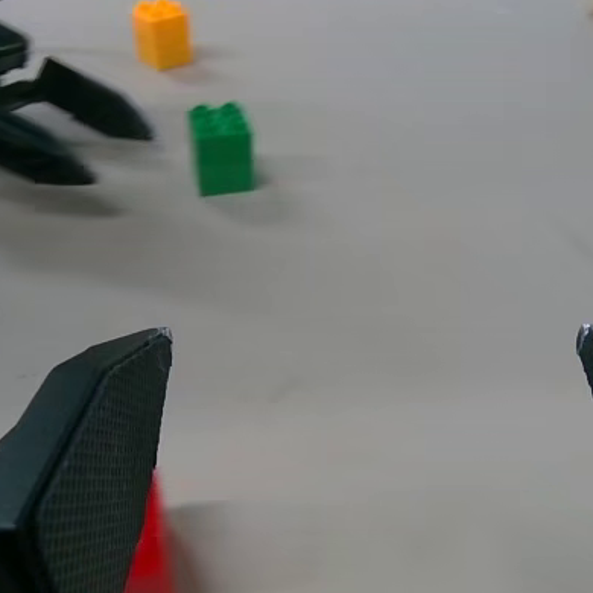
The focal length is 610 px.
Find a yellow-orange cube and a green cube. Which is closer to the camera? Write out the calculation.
Yellow-orange cube: at (163, 37), depth ≈ 43.4 cm
Green cube: at (221, 130), depth ≈ 31.4 cm
Comparison: 31.4 < 43.4
Answer: green cube
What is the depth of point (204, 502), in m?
0.20
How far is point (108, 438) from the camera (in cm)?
7.3
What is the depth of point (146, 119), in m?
0.36
